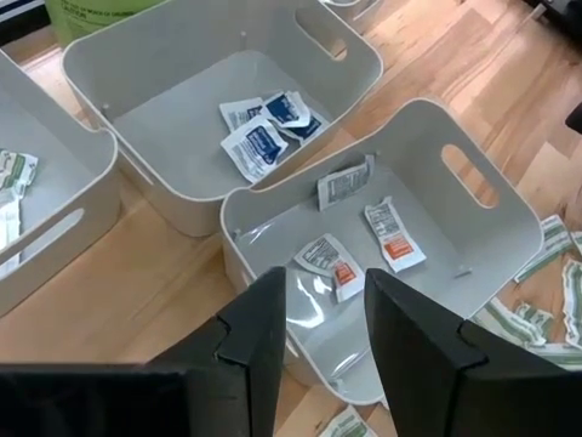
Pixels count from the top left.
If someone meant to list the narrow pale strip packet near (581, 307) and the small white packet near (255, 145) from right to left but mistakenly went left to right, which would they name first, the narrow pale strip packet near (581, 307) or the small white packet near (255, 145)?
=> The small white packet.
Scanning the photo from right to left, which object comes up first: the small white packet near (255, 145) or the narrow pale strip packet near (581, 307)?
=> The narrow pale strip packet.
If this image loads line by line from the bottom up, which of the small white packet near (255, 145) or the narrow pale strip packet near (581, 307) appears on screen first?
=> The narrow pale strip packet.
